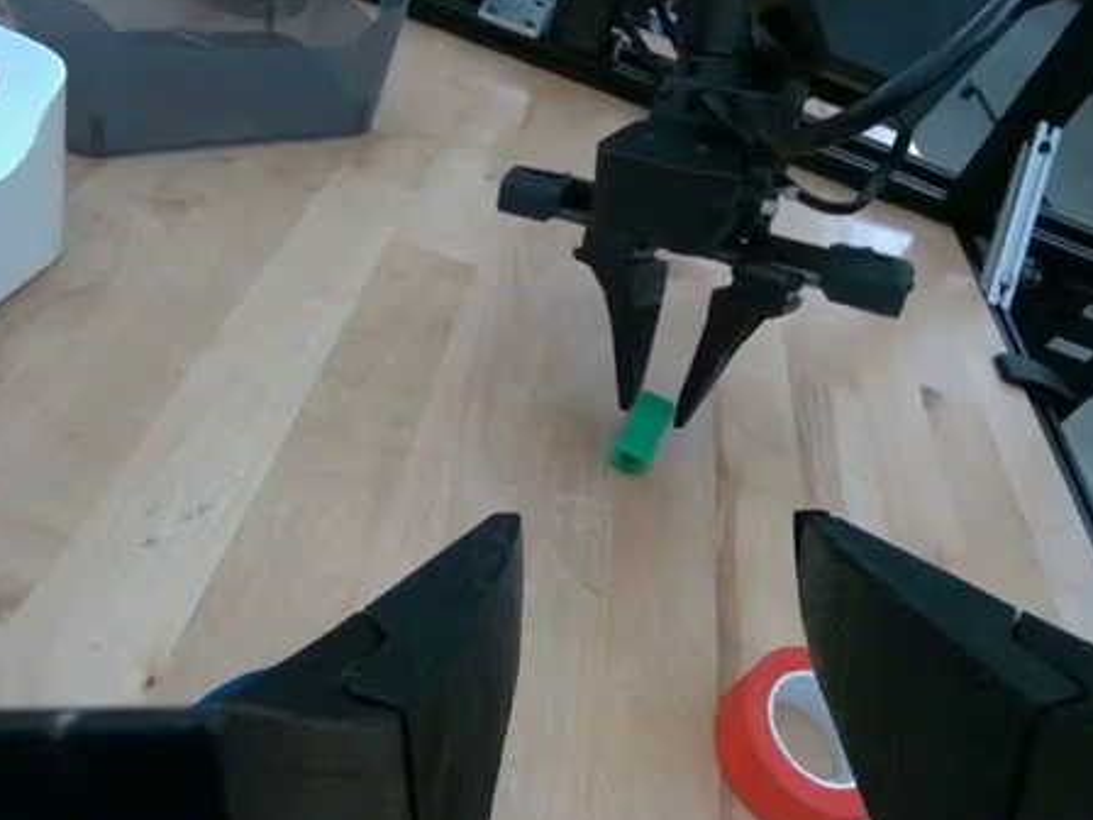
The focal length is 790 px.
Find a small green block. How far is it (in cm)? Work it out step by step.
Position in the image: (650, 420)
Opposite edges: (623, 472), (660, 398)
Size in the image = sqrt((660 - 623)**2 + (472 - 398)**2) = 83 px
Physical size ~ 3.8 cm
Depth = focal length * physical size / size in the image = 790 * 3.8 / 83 = 36.2 cm
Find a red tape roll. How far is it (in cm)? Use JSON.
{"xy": [774, 682], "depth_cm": 27.9}
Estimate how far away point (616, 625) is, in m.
0.302
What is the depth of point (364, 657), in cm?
6.6
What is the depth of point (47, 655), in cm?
23.1
